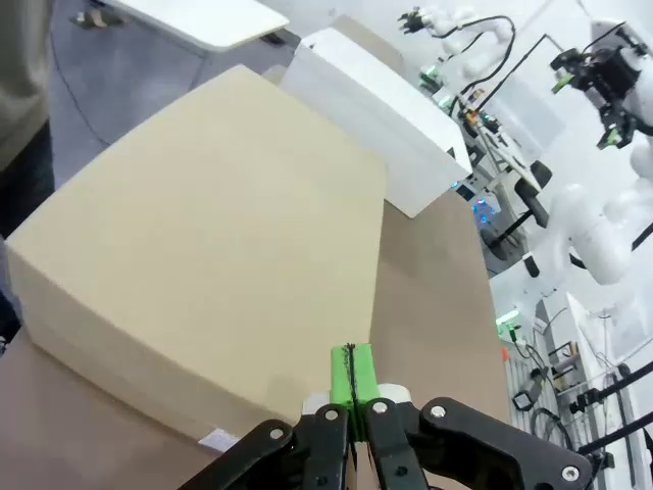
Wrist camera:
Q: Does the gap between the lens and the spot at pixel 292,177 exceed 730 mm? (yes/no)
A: No.
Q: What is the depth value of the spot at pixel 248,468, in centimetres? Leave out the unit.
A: 7.9
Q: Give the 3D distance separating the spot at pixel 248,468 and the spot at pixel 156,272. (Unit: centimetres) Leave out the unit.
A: 13.0
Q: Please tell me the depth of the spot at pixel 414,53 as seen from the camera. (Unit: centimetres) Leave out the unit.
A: 305.6
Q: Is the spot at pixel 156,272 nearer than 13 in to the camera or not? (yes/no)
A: Yes.
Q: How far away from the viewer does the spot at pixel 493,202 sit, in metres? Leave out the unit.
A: 3.026
